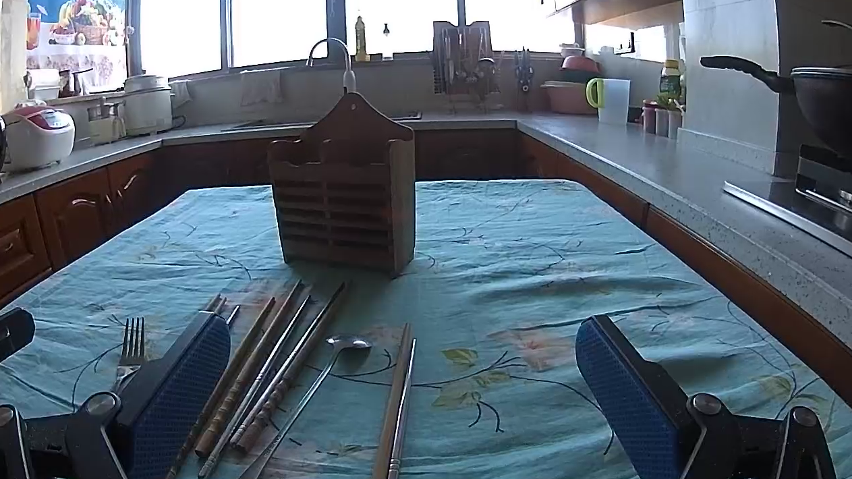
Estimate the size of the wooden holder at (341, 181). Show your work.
True size: about 18.5 cm
Opposite edges: (341, 98), (341, 264)
Size in the image = 264 - 98 = 166 px
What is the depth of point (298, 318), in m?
0.345
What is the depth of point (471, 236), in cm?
51.5
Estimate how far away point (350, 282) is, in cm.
40.8
